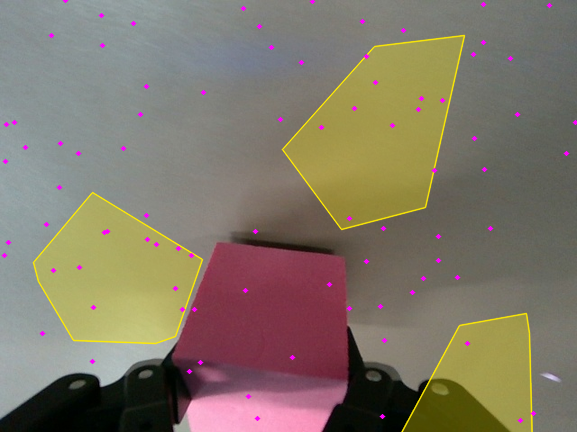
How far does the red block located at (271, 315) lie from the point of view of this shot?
roughly 129 mm
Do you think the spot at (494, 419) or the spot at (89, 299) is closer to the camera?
the spot at (494, 419)
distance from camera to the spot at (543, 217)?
roughly 143 mm
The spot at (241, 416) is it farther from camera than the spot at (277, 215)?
no
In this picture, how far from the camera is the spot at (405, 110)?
roughly 123 mm
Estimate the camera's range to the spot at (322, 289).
roughly 141 mm
